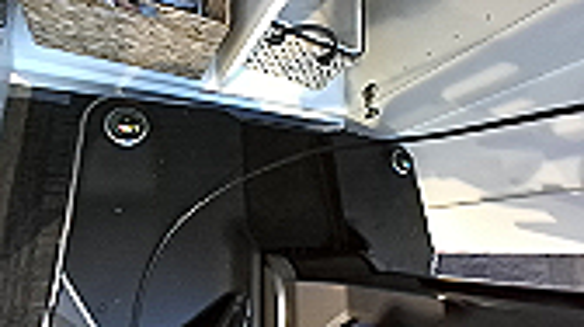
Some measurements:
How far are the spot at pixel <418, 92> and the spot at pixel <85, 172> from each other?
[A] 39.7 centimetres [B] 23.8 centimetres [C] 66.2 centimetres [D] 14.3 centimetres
[C] 66.2 centimetres
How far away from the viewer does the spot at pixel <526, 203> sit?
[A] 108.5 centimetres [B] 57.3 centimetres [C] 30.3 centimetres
[B] 57.3 centimetres
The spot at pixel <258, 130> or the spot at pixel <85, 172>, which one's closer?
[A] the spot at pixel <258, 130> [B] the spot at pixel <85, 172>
[B] the spot at pixel <85, 172>
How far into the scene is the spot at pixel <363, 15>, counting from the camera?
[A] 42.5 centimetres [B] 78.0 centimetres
[B] 78.0 centimetres
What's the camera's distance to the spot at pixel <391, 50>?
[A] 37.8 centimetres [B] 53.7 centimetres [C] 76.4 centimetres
[C] 76.4 centimetres
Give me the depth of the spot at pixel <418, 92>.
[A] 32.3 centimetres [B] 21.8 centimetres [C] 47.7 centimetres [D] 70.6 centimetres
[D] 70.6 centimetres
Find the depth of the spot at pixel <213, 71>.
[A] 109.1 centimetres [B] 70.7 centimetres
[B] 70.7 centimetres
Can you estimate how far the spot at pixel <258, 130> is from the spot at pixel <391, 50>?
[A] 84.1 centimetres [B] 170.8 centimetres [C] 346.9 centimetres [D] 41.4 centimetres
[D] 41.4 centimetres
